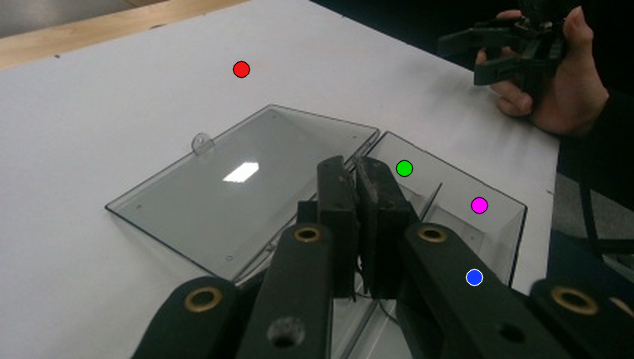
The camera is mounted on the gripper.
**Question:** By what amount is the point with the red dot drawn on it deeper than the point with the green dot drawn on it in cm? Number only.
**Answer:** 9.8

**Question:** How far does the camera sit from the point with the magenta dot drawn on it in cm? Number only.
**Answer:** 26.6

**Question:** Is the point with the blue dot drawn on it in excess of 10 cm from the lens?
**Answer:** No.

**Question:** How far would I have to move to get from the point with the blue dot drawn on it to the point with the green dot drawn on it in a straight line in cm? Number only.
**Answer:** 23.5

